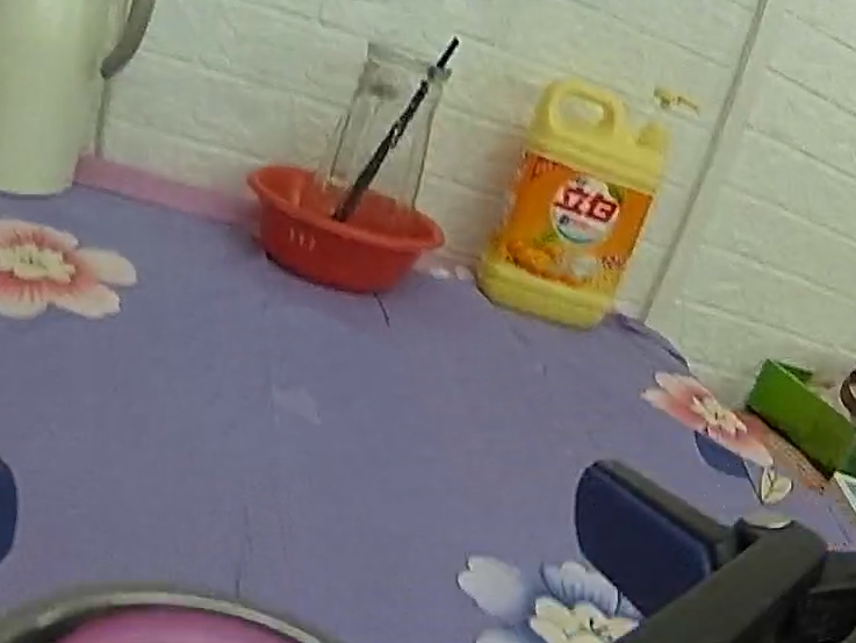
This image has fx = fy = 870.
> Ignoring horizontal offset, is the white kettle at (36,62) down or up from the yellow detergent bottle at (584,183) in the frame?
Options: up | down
up
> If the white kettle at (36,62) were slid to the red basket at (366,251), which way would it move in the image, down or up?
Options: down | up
down
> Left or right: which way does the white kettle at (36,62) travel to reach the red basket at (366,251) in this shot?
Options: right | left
right
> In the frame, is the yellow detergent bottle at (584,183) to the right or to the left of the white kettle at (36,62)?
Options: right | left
right
